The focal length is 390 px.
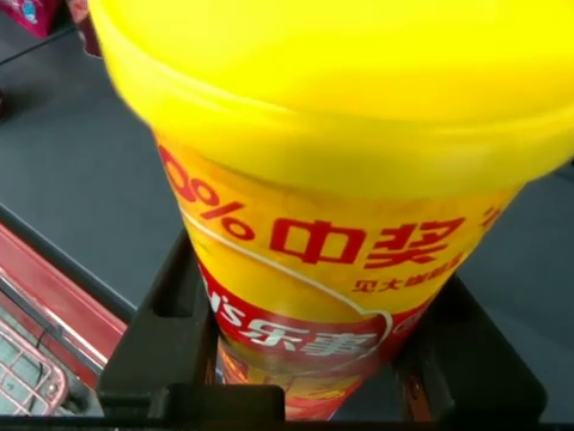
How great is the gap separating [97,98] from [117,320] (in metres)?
0.216

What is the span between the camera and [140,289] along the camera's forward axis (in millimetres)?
238

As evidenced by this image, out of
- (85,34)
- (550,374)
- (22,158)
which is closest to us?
(550,374)

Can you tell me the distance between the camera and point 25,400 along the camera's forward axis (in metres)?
0.993

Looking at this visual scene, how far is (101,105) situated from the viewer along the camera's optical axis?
34.1cm

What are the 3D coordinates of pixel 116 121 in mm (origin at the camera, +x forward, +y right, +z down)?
(330, -146, -80)

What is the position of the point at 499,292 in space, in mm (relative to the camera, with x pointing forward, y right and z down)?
(265, 138, 51)

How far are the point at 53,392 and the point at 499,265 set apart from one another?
1105 mm

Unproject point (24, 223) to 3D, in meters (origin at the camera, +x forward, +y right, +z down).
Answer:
(0.260, -0.180, 0.005)

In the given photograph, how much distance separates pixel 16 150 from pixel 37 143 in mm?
16

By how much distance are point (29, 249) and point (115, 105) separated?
15.2 centimetres

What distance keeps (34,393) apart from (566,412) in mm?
1149

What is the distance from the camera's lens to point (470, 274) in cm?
27.1

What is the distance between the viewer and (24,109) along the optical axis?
1.080ft

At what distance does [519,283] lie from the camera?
271mm

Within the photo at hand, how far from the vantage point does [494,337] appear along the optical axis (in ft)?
0.268

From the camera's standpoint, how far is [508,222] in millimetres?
302

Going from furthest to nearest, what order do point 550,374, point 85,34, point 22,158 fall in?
point 85,34 → point 22,158 → point 550,374

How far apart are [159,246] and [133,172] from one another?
0.073 metres

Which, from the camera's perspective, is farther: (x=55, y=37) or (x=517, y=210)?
(x=55, y=37)

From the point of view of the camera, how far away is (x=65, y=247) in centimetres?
25.1

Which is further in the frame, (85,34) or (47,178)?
(85,34)
